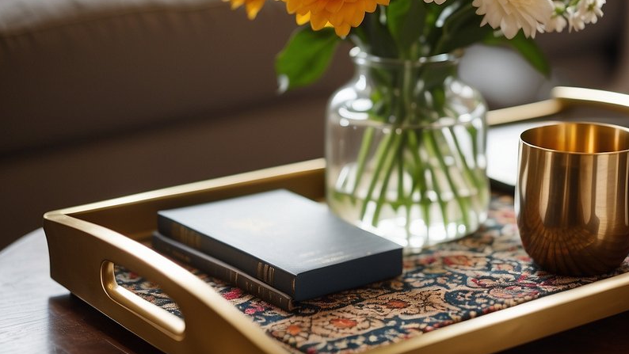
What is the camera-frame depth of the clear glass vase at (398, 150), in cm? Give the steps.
Edge pixels: (410, 60), (410, 252)
Physical size across the line of sight ≈ 16.3 cm
Size in the image = 252 - 60 = 192 px
Focal length ≈ 1010 px
Depth = focal length × physical size / size in the image = 1010 × 16.3 / 192 = 85.7 cm
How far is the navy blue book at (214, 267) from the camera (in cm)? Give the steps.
Edge pixels: (151, 239), (294, 304)
Physical size across the line of sight ≈ 11.7 cm
Size in the image = √((294 - 151)² + (304 - 239)²) = 157 px
Depth = focal length × physical size / size in the image = 1010 × 11.7 / 157 = 75.3 cm
